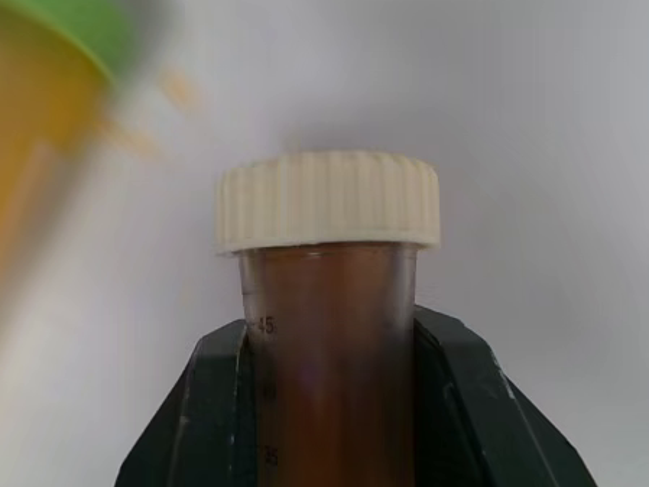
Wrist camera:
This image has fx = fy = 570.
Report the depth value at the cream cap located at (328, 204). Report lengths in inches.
Around 3.0 in.

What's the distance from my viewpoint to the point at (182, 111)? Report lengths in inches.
Around 5.3 in.

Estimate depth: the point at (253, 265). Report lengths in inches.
Around 3.2 in.

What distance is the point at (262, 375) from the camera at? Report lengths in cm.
Around 8.1 cm.

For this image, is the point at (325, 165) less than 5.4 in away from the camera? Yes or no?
Yes.

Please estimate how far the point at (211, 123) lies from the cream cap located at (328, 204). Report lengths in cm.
Around 6.8 cm.

